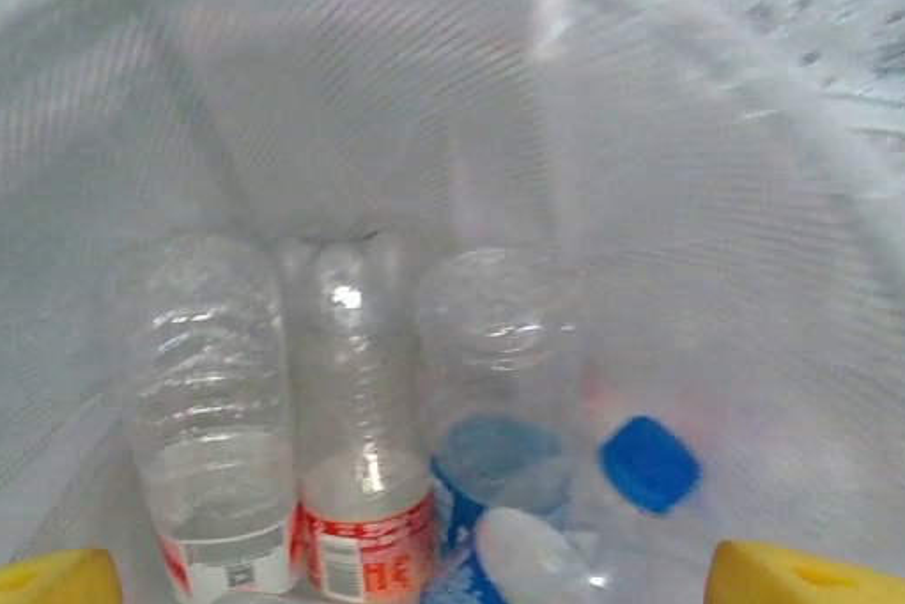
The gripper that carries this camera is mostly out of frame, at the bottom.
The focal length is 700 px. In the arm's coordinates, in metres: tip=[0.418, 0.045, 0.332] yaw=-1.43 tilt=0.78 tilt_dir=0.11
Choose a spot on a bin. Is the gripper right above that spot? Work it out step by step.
Bin: pixel (4, 163)
Spot straight below the gripper: (395, 573)
Gap right in the image ~ -0.110 m
Gap up in the image ~ 0.108 m
Image right, in the arm's axes = (cos(yaw), sin(yaw)) = (cos(-1.43), sin(-1.43)) = (0.140, -0.990)
Image up, in the arm's axes = (-sin(yaw), cos(yaw)) = (0.990, 0.140)
Move = gap right * image right + gap up * image up = -0.110 * (0.140, -0.990) + 0.108 * (0.990, 0.140) = (0.092, 0.124) m
Goal = tip + move = (0.418, 0.045) + (0.092, 0.124) = (0.510, 0.169) m
Distance to move = sqrt(0.092**2 + 0.124**2) = 0.154 m
Lined up (within 0.02 m)? 0.154 >= 0.02, so no
